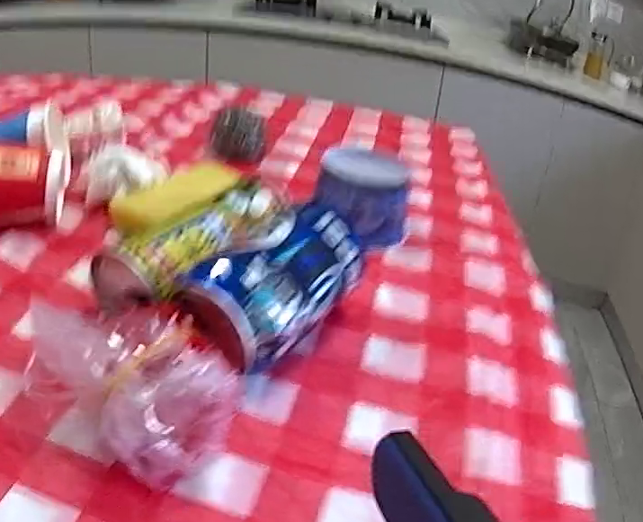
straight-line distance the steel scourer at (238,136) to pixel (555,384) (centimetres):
33.2
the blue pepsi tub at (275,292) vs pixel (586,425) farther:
pixel (586,425)
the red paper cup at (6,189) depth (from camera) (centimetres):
31.7
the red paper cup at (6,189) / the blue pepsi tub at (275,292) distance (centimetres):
20.5
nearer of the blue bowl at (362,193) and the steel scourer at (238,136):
blue bowl
